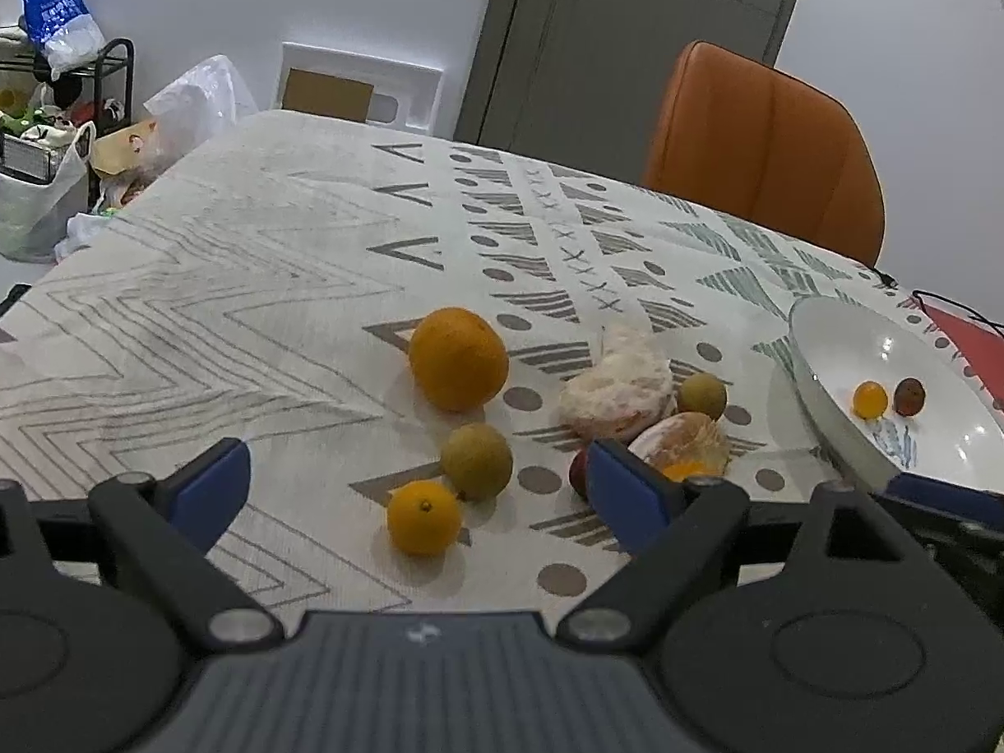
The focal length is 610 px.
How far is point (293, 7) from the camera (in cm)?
154.2
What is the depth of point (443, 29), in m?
1.572
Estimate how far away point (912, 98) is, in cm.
98.5
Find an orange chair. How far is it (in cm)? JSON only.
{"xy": [765, 148], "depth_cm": 79.4}
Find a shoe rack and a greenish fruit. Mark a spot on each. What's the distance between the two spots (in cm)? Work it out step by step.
Shoe rack: pixel (101, 71), depth: about 143.3 cm
Greenish fruit: pixel (477, 460), depth: about 21.1 cm
Offset in the image plane: about 113.5 cm
Depth offset = 143.3 - 21.1 = 122.2 cm
Total distance = sqrt(offset in the image plane^2 + depth offset^2) = sqrt(113.5^2 + 122.2^2) = 166.8 cm
